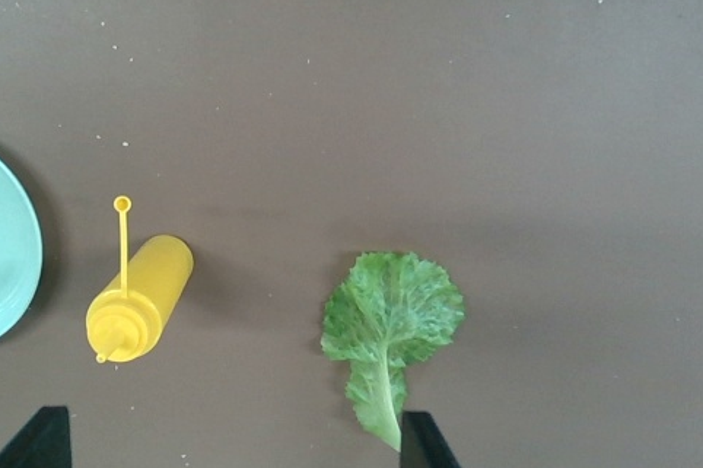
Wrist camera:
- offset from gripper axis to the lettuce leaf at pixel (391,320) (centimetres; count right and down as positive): 11, 6
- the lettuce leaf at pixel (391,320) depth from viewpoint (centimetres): 48
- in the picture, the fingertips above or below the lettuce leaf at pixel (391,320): below
